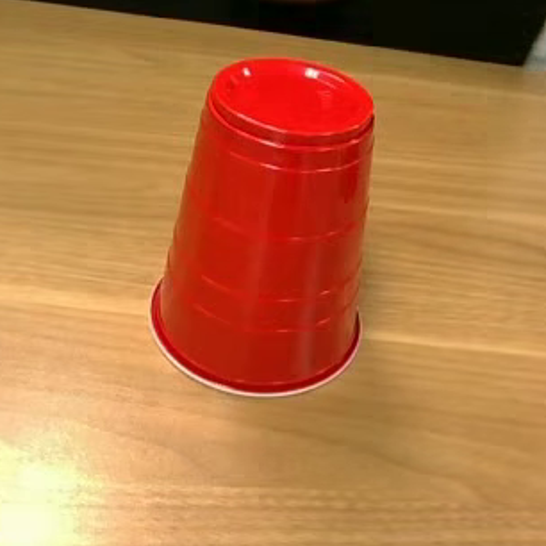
How long is the cup seen at [256, 295] physically? No need to be exact.
13cm
Edge to edge, how wide is the cup seen at [256, 295]? No need to be exact.
7cm
What depth does the camera see the cup seen at [256, 295] at? No need to be exact.
26cm
